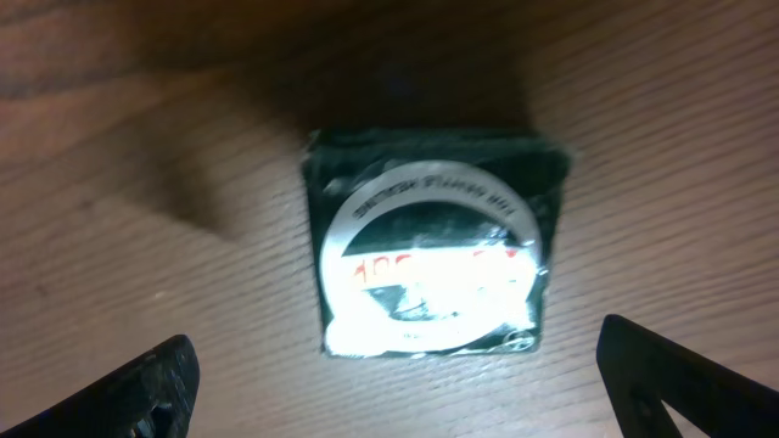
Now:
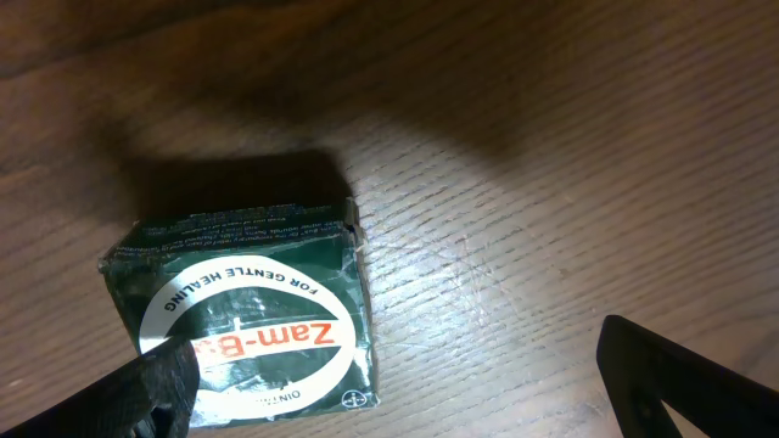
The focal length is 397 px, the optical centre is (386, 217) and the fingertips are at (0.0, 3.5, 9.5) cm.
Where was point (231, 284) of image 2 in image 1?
[426, 194]
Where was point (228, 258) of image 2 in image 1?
[432, 163]
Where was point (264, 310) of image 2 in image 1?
[450, 229]
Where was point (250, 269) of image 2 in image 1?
[450, 179]
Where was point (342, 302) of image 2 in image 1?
[537, 227]
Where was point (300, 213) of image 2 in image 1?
[494, 132]
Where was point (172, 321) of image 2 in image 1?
[357, 230]
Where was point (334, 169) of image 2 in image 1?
[520, 97]
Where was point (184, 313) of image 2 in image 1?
[371, 222]
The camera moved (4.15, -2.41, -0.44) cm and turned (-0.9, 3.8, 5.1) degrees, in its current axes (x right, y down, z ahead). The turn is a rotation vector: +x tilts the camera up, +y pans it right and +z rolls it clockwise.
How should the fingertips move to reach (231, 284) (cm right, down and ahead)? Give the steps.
In image 1: (426, 194)
Lens distortion: small
Without the rotation = (426, 194) rotated by (0.9, -3.8, -5.1) degrees = (397, 186)
Parallax in x = 397 - 231 = 166 px
Pixels from centre = 397 - 386 = 11 px
Depth = (focal length * move right - pixels from centre * move ahead) / parallax = (397 * 4.15 - 11 * (-0.44)) / 166 = (1647.55 - (-4.84)) / 166 = 1652.39 / 166 = 10.0 cm
Right of the camera = (x - centre x) * depth / focal length = (231 - 386) * 10.0 / 397 = -3.9 cm
Down from the camera = (y - centre y) * depth / focal length = (284 - 217) * 10.0 / 397 = 1.7 cm
From the fingertips = (right, down, depth) - fingertips = (-3.9, 1.7, 10.0) - (0.0, 3.5, 9.5) = (-3.9, -1.8, 0.5) cm
Would the fingertips close on that exact spot? maybe
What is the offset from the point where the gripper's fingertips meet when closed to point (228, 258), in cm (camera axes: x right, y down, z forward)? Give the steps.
In image 1: (432, 163)
Lens distortion: small
Without the rotation = (432, 163) rotated by (0.9, -3.8, -5.1) degrees = (400, 154)
Parallax in x = 400 - 228 = 172 px
Pixels from centre = 400 - 386 = 14 px
Depth = (focal length * move right - pixels from centre * move ahead) / parallax = (397 * 4.15 - 14 * (-0.44)) / 172 = (1647.55 - (-6.16)) / 172 = 1653.71 / 172 = 9.6 cm
Right of the camera = (x - centre x) * depth / focal length = (228 - 386) * 9.6 / 397 = -3.8 cm
Down from the camera = (y - centre y) * depth / focal length = (258 - 217) * 9.6 / 397 = 1.0 cm
From the fingertips = (right, down, depth) - fingertips = (-3.8, 1.0, 9.6) - (0.0, 3.5, 9.5) = (-3.8, -2.5, 0.1) cm
Would the fingertips close on that exact spot? no
